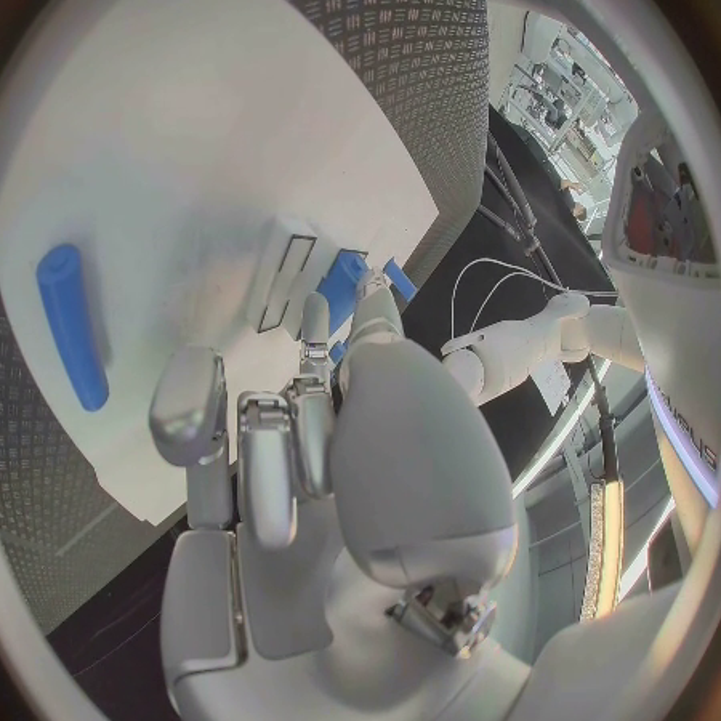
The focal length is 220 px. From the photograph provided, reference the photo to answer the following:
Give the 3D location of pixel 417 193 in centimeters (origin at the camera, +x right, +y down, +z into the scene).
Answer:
(5.9, -13.7, 19.3)

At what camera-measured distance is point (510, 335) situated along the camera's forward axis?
1.151 feet

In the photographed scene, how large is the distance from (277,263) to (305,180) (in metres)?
0.036

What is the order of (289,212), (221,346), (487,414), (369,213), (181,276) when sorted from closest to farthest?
(181,276) < (289,212) < (221,346) < (369,213) < (487,414)

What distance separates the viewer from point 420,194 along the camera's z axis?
0.661ft

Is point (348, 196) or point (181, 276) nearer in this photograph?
point (181, 276)

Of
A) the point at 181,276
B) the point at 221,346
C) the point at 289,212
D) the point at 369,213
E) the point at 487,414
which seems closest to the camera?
the point at 181,276

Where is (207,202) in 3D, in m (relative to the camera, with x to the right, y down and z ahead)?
(-0.055, -0.047, 0.059)

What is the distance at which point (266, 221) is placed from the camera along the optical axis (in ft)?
0.289

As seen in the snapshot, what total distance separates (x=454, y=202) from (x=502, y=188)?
48.1 centimetres

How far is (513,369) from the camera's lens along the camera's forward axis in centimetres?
34.4

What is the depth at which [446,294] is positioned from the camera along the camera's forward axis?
0.758 meters

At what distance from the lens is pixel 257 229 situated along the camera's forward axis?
3.41 inches

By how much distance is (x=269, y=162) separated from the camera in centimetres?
6.9

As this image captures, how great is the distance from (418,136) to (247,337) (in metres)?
0.175

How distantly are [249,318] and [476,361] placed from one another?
0.348 meters

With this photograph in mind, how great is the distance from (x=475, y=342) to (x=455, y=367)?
0.063 m

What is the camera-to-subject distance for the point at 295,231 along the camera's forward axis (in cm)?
9.5

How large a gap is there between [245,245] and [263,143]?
3.9 cm

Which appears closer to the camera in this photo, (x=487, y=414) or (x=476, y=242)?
(x=476, y=242)

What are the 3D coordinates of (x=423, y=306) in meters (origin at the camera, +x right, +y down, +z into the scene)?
(0.242, -0.164, 0.800)

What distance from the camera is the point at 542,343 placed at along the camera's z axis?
13.63 inches

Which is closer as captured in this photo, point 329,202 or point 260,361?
point 329,202
